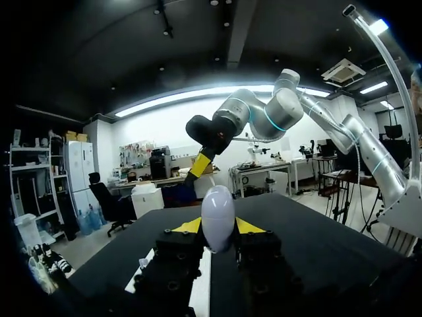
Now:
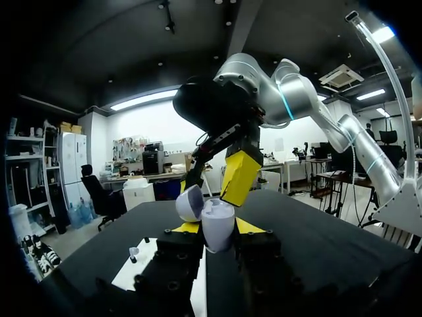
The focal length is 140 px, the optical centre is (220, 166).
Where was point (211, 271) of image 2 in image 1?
[217, 277]
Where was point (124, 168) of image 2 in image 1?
[132, 173]
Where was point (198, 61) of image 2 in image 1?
[200, 64]
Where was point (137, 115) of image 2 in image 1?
[142, 121]
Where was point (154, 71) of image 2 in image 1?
[156, 76]
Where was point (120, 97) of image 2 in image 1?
[125, 103]
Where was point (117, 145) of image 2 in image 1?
[123, 151]
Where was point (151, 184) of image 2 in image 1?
[159, 189]
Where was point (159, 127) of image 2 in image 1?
[165, 132]
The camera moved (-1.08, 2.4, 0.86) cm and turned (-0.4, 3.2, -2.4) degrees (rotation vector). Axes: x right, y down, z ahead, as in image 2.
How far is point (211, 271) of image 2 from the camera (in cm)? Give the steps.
Same point in image 1: (217, 277)
Lens distortion: too large to triangulate
Depth ≈ 18.7 cm
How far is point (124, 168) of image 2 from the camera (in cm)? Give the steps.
Same point in image 1: (132, 173)
Lens distortion: too large to triangulate
Depth ≈ 282.7 cm
